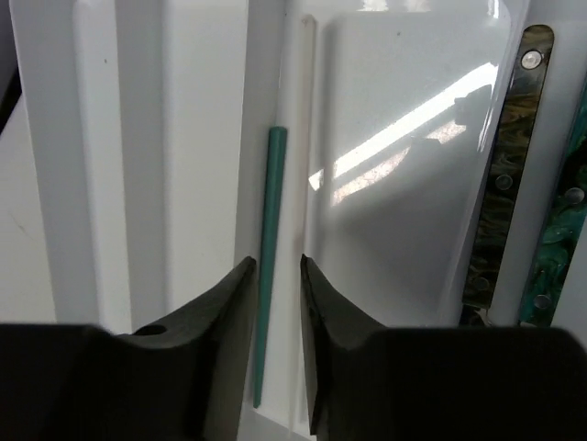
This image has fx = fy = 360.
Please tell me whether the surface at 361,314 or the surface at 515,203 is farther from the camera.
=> The surface at 515,203
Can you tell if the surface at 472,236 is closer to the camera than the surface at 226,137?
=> Yes
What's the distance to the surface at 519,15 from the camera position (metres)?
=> Roughly 0.134 metres
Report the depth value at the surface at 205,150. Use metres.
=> Roughly 0.211 metres
